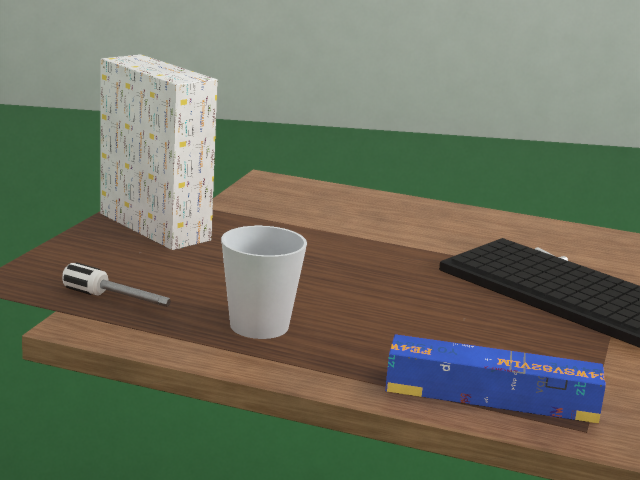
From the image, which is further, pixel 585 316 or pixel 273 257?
pixel 585 316

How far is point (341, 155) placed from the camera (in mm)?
4217

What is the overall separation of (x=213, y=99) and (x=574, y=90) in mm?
3514

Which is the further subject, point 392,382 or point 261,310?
point 261,310

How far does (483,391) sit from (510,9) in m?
3.658

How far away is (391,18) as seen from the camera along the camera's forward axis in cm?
445.1

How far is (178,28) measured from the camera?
4.465 meters

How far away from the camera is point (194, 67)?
4.522 m

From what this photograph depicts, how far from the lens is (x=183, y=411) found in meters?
2.320

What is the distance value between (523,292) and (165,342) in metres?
0.412

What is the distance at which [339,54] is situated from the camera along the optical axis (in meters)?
4.503

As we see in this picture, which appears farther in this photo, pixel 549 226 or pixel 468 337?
pixel 549 226

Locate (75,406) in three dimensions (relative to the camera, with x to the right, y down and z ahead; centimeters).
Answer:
(-51.6, 35.1, 230.8)

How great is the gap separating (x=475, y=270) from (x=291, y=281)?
0.286m

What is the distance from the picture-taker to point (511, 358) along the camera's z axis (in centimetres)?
101.0

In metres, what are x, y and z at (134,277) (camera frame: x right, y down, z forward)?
(-0.208, 0.042, 1.225)

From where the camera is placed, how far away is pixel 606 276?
4.209 feet
